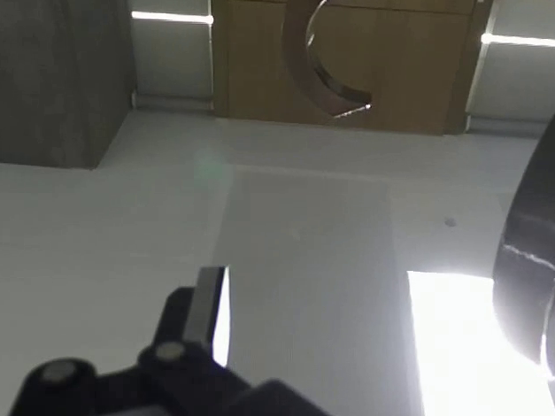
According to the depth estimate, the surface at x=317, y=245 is 1.30 metres from the camera.
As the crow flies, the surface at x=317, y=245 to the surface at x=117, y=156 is 1.31 metres.
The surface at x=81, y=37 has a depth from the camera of 2.10 metres.
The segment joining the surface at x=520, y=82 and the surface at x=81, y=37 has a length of 1.73 metres.
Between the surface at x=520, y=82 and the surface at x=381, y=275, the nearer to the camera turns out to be the surface at x=381, y=275.
